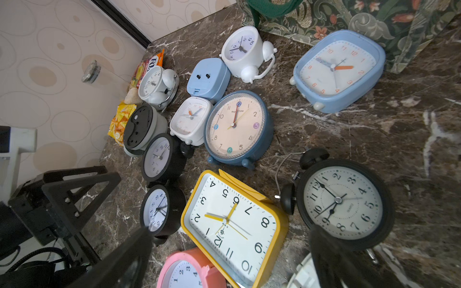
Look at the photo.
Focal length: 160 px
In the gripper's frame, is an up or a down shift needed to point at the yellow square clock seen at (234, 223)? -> down
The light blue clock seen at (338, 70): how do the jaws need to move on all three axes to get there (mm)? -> 143 millimeters right, then 72 millimeters up, then 170 millimeters forward
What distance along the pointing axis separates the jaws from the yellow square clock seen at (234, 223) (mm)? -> 93 millimeters
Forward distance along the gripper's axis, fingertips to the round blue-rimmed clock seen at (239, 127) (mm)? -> 194 millimeters
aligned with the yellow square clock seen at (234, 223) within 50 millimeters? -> no
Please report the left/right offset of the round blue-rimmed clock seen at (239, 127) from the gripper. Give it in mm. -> 15 millimeters right
